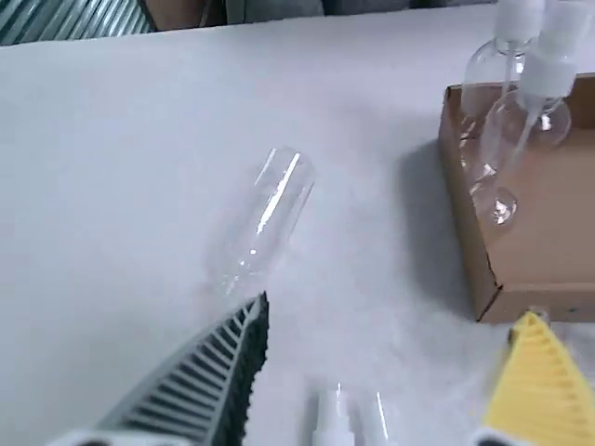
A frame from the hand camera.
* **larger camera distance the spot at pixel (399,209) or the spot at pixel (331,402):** spot at pixel (399,209)
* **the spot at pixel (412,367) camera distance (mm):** 250
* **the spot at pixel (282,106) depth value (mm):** 361
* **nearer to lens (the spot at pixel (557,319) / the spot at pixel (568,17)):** spot at pixel (568,17)
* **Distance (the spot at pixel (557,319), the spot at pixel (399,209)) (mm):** 117
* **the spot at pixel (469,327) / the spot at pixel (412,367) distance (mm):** 43
